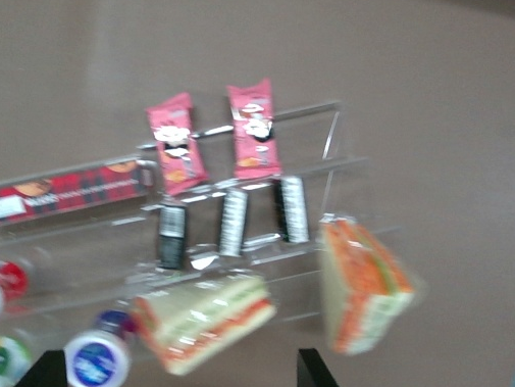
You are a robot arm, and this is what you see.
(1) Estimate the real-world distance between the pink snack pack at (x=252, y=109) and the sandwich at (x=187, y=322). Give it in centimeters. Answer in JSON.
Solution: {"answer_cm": 28.6}
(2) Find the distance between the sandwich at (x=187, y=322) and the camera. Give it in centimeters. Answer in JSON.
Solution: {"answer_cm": 34.6}
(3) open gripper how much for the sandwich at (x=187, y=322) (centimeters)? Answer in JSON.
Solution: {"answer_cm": 7.7}
